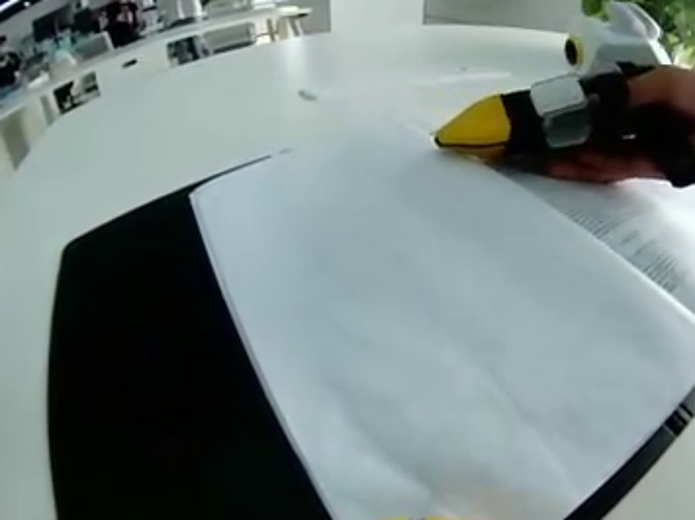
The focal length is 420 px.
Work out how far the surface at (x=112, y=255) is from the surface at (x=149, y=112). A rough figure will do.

38 centimetres

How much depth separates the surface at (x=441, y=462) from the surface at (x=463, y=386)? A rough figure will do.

2 centimetres

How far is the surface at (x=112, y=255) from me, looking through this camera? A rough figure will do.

25 centimetres

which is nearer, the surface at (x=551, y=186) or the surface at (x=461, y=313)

the surface at (x=461, y=313)

